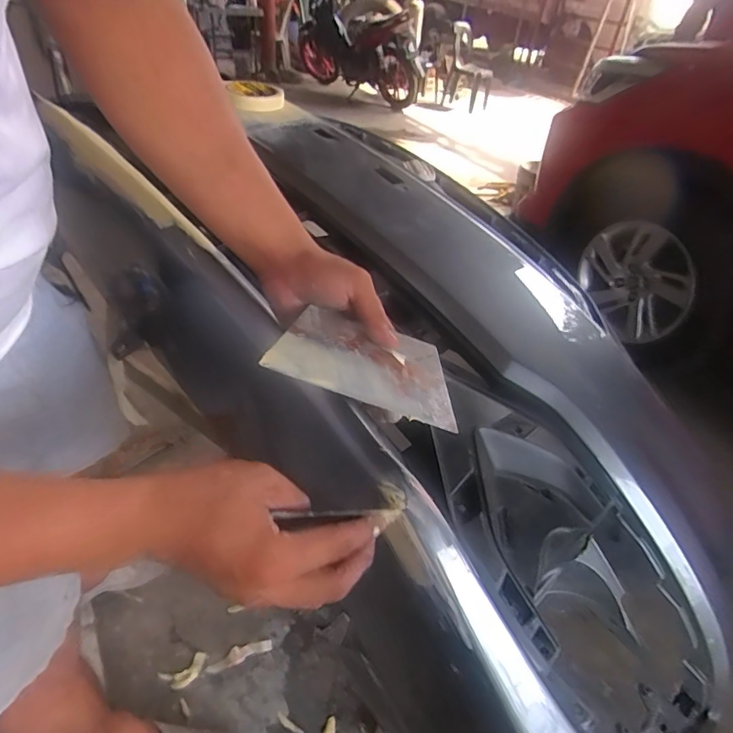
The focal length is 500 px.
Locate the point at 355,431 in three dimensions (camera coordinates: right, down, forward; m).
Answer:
(-0.009, 0.052, 0.405)

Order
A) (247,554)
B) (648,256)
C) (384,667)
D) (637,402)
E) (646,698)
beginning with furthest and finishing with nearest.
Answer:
(648,256) → (637,402) → (646,698) → (384,667) → (247,554)

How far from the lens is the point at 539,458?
0.467 m

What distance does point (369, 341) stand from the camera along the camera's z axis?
402 millimetres

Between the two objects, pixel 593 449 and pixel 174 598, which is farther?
pixel 174 598

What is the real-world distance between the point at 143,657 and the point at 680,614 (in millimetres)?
980

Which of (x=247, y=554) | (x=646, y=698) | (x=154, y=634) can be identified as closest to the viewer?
(x=247, y=554)

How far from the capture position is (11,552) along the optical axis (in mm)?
252

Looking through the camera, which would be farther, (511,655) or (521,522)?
(521,522)

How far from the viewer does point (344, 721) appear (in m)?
0.953

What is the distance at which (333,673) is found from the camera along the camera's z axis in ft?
3.311

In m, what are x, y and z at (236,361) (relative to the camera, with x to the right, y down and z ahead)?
(-0.140, -0.006, 0.541)

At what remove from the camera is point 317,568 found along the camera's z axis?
0.306 metres

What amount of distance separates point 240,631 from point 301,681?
164 mm

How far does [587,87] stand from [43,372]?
2.356 meters

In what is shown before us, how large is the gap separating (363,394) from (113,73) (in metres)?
0.285

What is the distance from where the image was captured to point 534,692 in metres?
0.363

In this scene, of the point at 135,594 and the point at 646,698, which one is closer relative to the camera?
the point at 646,698

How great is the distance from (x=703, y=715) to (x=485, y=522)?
0.396 metres

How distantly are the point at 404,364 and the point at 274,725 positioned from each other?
0.894m

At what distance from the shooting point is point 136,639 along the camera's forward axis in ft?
3.414

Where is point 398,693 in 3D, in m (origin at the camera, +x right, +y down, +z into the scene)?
(0.028, 0.285, 0.436)

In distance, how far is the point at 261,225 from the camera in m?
0.392
